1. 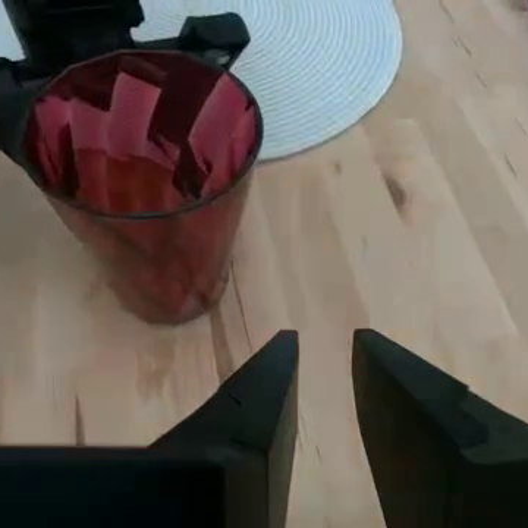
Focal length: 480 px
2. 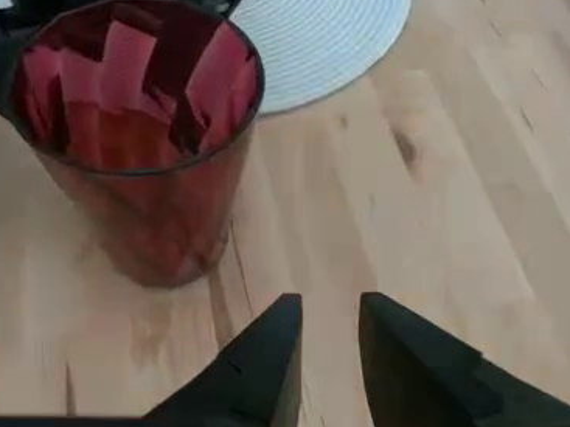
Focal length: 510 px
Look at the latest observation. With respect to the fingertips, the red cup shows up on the left side of the frame.
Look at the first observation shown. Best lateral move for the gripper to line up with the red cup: left.
